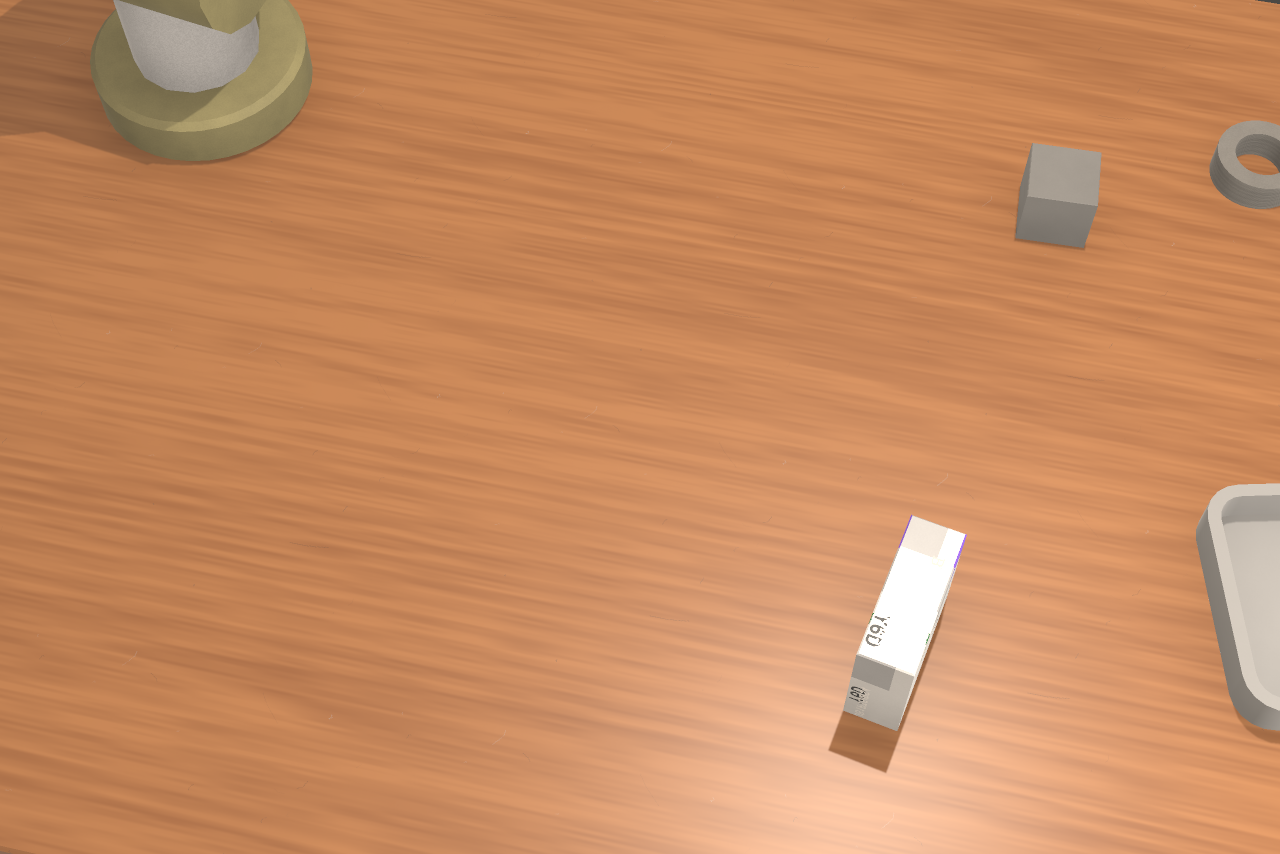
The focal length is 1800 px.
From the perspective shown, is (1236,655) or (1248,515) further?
(1248,515)

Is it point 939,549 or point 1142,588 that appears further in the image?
point 1142,588

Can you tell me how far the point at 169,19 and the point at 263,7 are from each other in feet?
0.33

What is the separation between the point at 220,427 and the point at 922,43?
1.654 feet

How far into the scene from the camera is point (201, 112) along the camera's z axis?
3.541 feet

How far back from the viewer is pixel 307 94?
1.13 m

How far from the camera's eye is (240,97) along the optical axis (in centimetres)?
108.5

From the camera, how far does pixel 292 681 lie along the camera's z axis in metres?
0.93

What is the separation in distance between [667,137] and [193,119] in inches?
11.26

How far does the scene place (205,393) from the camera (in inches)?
40.03

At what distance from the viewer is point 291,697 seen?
3.020 ft

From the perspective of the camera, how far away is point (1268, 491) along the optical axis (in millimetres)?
954

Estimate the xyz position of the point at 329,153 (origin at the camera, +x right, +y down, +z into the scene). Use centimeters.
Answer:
(-19.1, -16.8, 110.8)

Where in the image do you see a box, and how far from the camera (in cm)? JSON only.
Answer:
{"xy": [903, 622], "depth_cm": 86.4}

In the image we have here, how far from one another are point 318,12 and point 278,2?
1.84 inches

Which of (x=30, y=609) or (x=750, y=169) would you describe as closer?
(x=30, y=609)

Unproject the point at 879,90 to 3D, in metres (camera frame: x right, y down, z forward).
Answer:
(0.150, -0.211, 1.133)

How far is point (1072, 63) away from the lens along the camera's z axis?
114.4 centimetres
